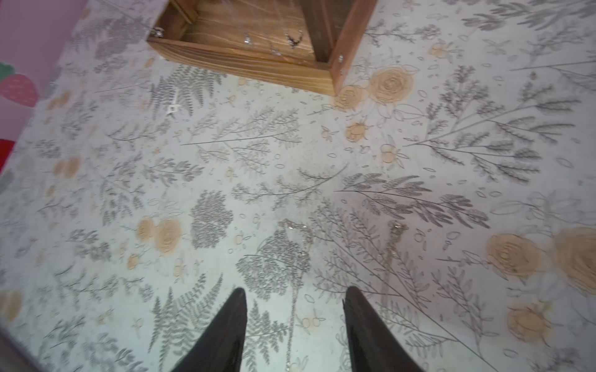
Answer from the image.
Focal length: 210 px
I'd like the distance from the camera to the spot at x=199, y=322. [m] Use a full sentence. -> The spot at x=199, y=322 sits 0.200 m from the camera.
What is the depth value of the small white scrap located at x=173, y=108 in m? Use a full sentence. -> Looking through the camera, the small white scrap located at x=173, y=108 is about 0.280 m away.
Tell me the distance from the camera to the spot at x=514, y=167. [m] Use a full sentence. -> The camera depth at the spot at x=514, y=167 is 0.163 m.
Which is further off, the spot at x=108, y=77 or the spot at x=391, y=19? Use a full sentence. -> For the spot at x=108, y=77 versus the spot at x=391, y=19, the deeper object is the spot at x=108, y=77.
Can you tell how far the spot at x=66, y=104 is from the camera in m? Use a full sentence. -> The depth of the spot at x=66, y=104 is 0.349 m.
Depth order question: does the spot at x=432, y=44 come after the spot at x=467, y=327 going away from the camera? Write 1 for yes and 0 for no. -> 1
